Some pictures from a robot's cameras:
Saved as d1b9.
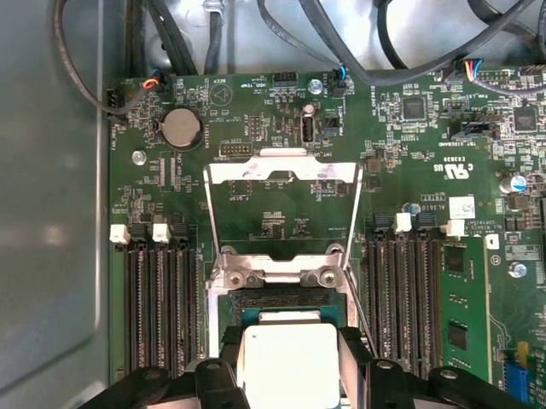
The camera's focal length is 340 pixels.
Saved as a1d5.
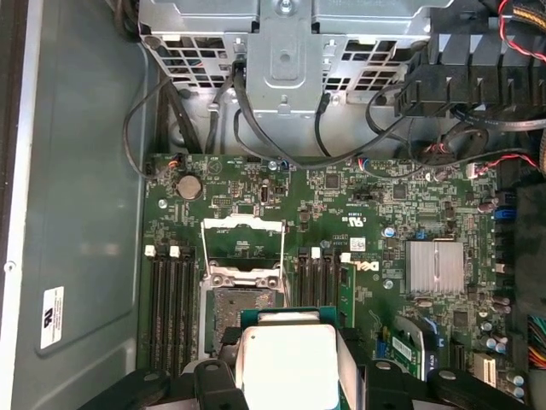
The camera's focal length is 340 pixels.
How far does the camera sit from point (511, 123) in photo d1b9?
Maybe 17.7 centimeters.
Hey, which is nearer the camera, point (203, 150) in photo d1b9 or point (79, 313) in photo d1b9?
That would be point (79, 313) in photo d1b9.
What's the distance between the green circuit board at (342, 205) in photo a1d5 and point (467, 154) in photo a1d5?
Just about 11.8 centimeters.
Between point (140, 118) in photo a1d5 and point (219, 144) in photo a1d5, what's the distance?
Just about 7.1 centimeters.
